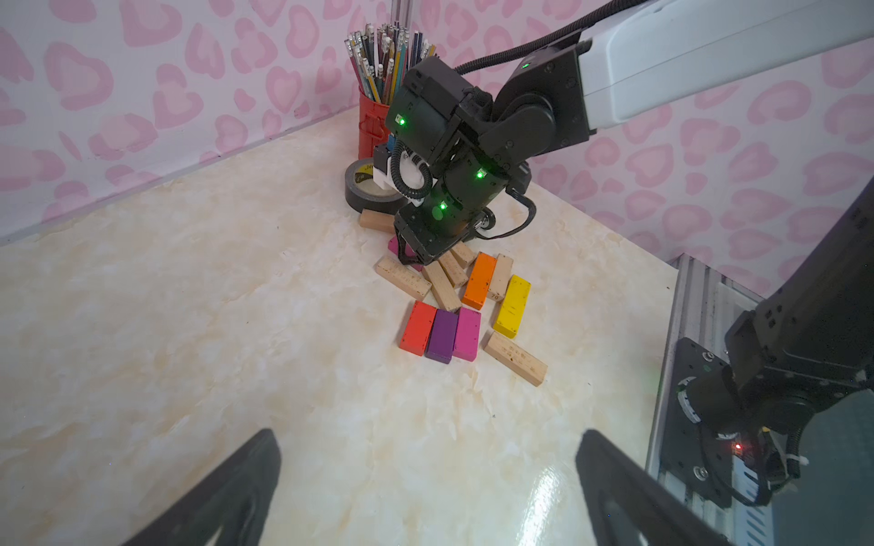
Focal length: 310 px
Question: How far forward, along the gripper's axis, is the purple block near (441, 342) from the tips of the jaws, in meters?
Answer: Around 0.228 m to go.

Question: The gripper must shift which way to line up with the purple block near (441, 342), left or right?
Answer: Should be right.

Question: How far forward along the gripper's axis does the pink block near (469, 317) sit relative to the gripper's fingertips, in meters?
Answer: Roughly 0.261 m ahead of the tips.

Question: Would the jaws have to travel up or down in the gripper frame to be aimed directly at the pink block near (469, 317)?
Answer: Shift down.

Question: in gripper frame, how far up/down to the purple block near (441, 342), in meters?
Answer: Shift 0.148 m down.

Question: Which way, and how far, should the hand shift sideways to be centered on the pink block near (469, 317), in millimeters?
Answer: 52 mm to the right, more or less.

